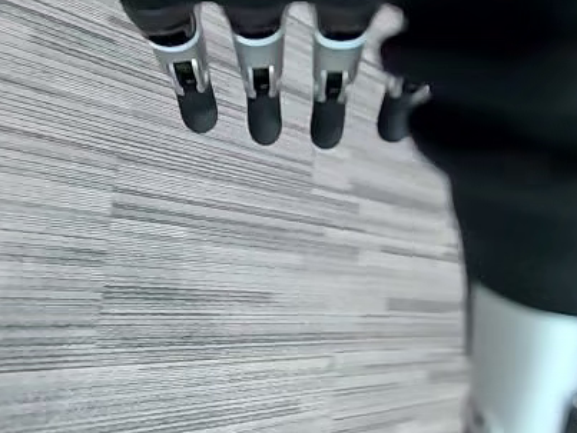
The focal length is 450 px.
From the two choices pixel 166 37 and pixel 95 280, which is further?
pixel 95 280

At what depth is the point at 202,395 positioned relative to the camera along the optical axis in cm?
71.2

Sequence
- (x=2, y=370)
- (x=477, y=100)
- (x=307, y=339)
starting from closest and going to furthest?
(x=477, y=100) < (x=2, y=370) < (x=307, y=339)

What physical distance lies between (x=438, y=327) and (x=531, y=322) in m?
1.08

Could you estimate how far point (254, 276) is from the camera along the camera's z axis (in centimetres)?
77.4

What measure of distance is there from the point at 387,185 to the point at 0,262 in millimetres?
708

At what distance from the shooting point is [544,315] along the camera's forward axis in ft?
0.20

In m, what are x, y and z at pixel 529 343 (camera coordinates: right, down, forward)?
(0.037, 0.020, 0.067)

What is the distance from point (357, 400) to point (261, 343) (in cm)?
26.6

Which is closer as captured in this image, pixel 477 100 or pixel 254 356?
pixel 477 100

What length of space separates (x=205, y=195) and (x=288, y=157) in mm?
182

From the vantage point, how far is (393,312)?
969mm

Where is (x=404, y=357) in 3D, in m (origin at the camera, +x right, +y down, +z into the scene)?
(0.260, 0.317, 0.983)

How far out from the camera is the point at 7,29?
0.59m

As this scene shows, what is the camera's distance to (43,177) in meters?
0.60

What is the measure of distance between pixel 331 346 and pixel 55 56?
2.141ft

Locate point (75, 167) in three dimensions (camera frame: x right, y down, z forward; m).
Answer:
(-0.280, -0.064, 0.624)

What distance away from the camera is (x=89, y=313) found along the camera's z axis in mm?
627

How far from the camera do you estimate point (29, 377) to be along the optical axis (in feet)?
1.92

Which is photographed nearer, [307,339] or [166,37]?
[166,37]

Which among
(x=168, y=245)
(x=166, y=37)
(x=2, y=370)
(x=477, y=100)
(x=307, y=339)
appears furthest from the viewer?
(x=307, y=339)

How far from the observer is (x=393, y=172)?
3.269ft
